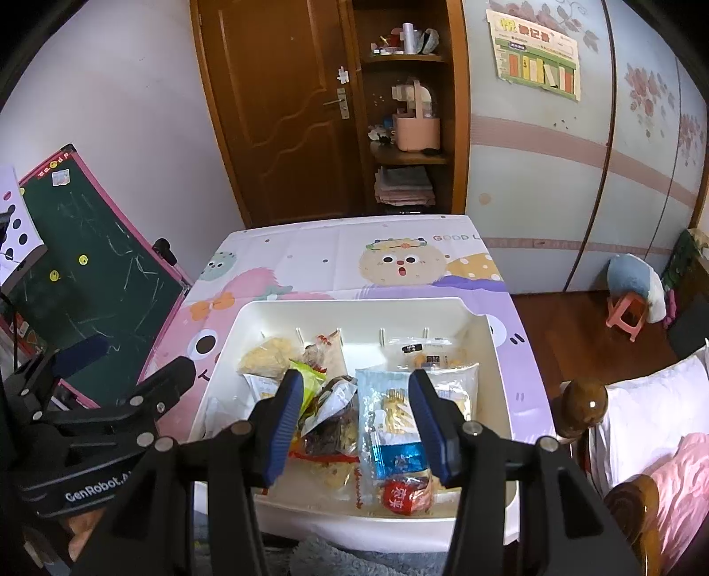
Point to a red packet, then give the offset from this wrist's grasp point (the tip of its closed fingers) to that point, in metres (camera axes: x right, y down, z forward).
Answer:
(406, 496), offset (0.043, 0.129, 0.059)

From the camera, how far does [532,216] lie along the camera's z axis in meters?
0.955

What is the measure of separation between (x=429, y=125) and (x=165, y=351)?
1.120 metres

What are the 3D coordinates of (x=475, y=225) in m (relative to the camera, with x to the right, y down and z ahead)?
(0.504, -0.331, 1.022)

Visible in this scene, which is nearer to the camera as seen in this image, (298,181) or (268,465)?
(268,465)

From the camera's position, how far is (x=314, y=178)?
59.72 inches

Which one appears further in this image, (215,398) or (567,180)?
(567,180)

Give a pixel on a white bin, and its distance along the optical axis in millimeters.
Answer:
[248,319], 352 millimeters

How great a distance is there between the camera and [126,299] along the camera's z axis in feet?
1.793

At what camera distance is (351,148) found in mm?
1368

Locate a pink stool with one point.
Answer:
(627, 317)

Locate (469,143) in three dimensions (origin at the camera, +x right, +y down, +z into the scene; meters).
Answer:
(0.401, -0.567, 0.768)

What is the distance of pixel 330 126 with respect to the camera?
127.4cm

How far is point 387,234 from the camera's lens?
58.8 cm

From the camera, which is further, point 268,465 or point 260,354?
point 260,354

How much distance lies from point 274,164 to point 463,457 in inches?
68.20

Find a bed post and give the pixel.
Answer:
(581,408)

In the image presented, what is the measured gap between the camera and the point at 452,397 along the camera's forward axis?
25.6cm

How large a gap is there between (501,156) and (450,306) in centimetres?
84.6

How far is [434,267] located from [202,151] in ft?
4.765

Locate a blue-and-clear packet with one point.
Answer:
(390, 426)

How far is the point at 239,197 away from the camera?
1.588m
